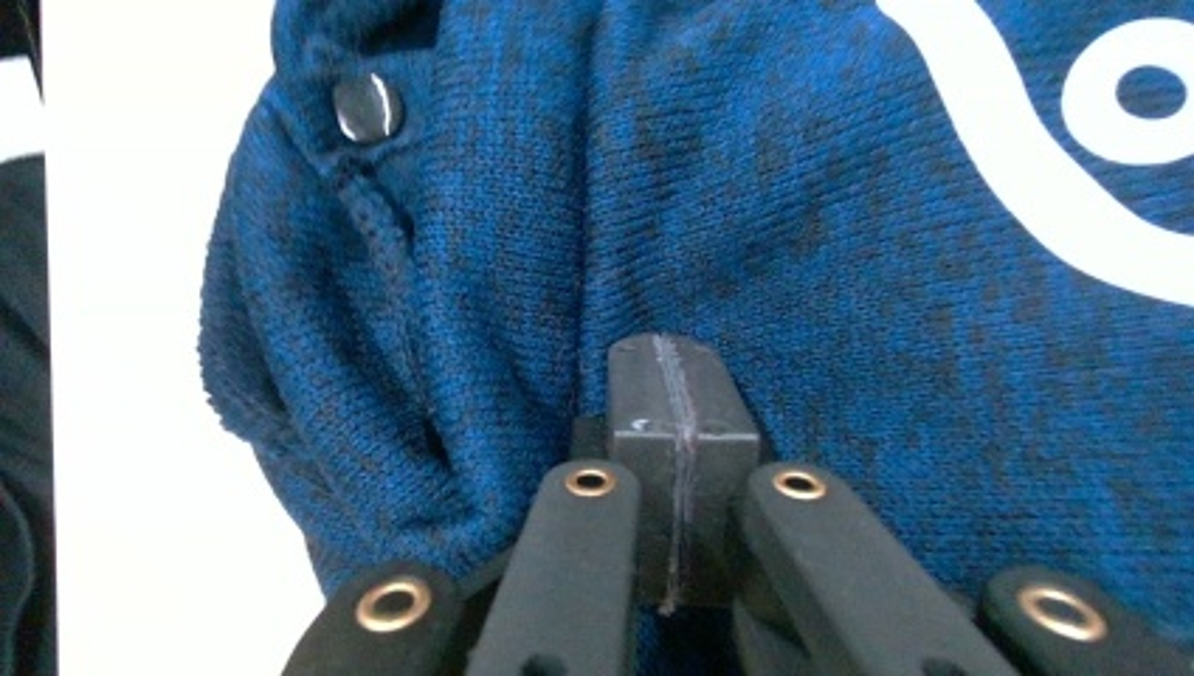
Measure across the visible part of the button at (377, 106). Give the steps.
Actual size ≈ 1.4 cm
Edge pixels: (337, 116), (400, 101)
Apparent size = sqrt((400 - 337)^2 + (116 - 101)^2) = 65 px
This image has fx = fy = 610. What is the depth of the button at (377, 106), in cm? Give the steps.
Distance = focal length * actual size / apparent size = 610 * 1.4 / 65 = 13.1 cm
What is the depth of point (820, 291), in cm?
9.9
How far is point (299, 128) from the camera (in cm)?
12.8
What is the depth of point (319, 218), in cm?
11.3
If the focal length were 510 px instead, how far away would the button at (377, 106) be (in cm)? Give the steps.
Distance = focal length * actual size / apparent size = 510 * 1.4 / 65 = 11.0 cm
